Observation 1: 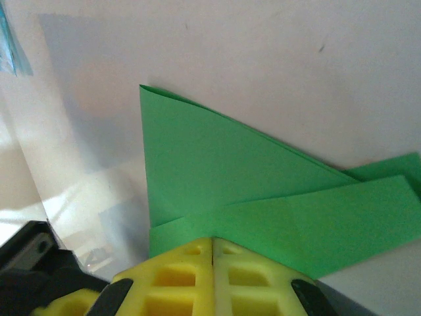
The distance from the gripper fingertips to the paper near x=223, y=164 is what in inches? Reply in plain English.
Something like 1.4 inches.
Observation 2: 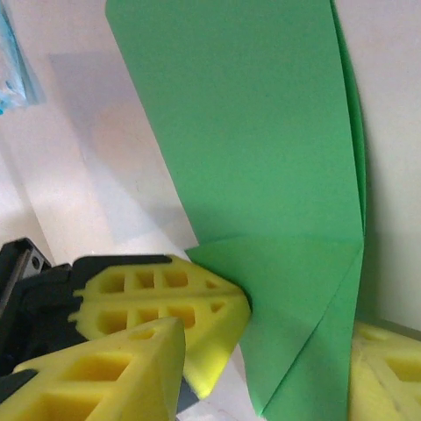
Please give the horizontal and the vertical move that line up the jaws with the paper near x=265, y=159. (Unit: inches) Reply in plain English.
Needs 0.1 inches right and 1.5 inches up to point at the paper near x=265, y=159.
